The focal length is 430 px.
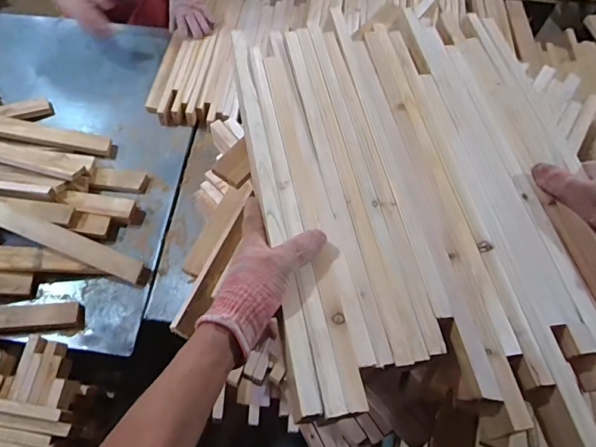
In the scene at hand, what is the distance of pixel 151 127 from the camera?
110.7 centimetres

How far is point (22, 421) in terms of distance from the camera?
646 millimetres

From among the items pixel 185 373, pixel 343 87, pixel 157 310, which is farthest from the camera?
pixel 157 310

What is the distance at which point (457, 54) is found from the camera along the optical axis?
631mm

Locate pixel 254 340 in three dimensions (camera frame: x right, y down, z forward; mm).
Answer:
(-41, 108, 398)

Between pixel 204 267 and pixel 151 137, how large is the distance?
2.012 feet

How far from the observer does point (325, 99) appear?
570 mm

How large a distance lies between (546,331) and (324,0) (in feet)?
3.686

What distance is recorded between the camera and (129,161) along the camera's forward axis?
105.2 centimetres

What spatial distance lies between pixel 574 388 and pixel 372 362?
186 mm

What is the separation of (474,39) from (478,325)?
16.89 inches

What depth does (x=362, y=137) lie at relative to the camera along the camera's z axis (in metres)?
0.544

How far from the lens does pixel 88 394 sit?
0.766 metres

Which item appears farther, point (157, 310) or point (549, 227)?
point (157, 310)

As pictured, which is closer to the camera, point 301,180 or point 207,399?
point 207,399

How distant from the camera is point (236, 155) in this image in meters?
0.623

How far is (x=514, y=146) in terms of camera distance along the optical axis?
0.556 meters

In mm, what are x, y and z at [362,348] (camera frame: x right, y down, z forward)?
(58, 114, 399)

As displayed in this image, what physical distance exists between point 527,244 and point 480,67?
0.275 metres

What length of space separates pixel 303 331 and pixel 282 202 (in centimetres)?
14.5

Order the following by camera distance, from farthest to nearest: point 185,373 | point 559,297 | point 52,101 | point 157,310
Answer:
point 52,101, point 157,310, point 559,297, point 185,373

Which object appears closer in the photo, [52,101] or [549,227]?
[549,227]

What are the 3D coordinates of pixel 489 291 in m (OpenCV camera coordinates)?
(0.192, 0.069, 0.456)
